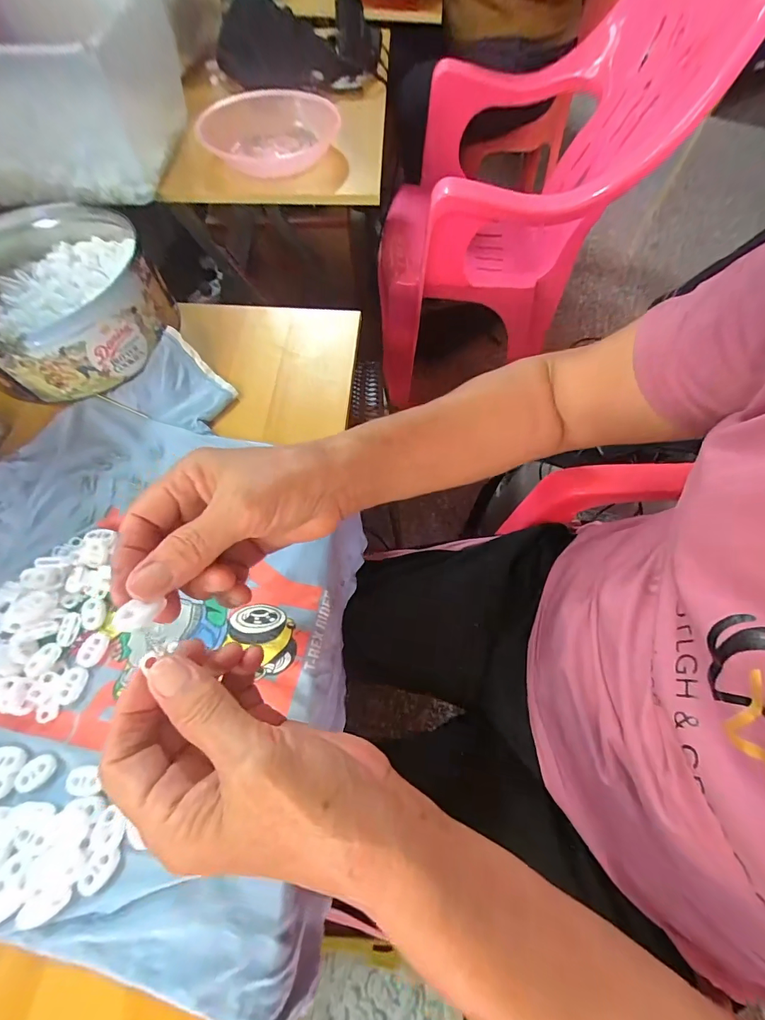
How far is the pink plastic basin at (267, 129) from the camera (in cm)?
59.7
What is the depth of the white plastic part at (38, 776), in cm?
24.1
